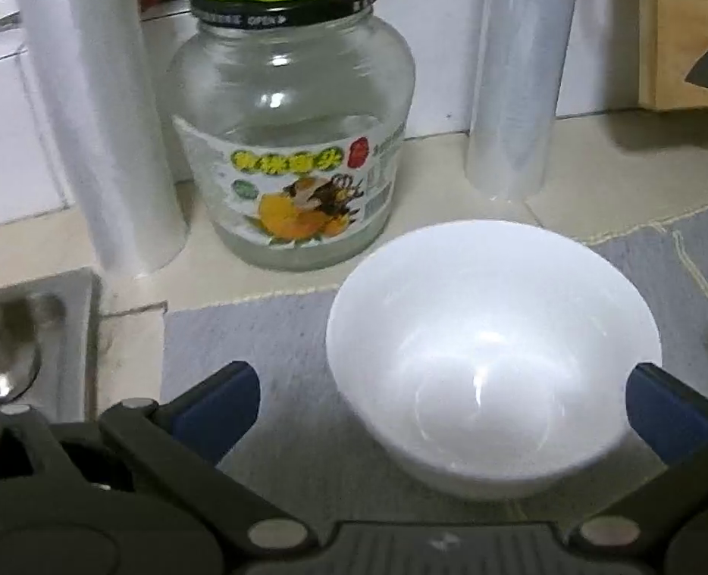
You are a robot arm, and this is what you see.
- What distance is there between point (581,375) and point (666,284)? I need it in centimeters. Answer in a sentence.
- It comes to 9.5 centimeters.
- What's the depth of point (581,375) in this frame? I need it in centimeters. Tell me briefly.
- Estimated at 20.1 centimeters.
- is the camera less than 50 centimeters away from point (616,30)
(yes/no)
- Yes
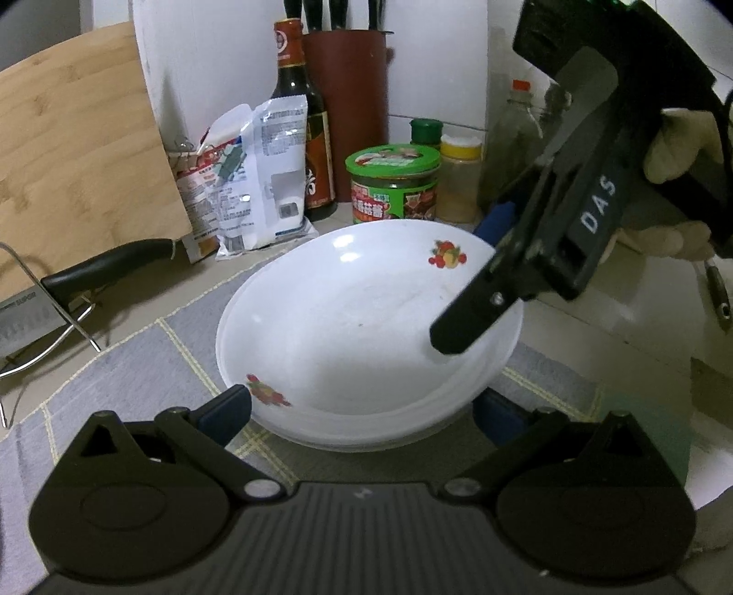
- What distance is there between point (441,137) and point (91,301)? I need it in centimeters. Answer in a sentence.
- It comes to 39.1 centimeters.
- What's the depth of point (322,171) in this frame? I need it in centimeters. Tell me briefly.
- Estimated at 36.0 centimeters.
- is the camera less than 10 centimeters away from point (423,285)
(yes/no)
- No
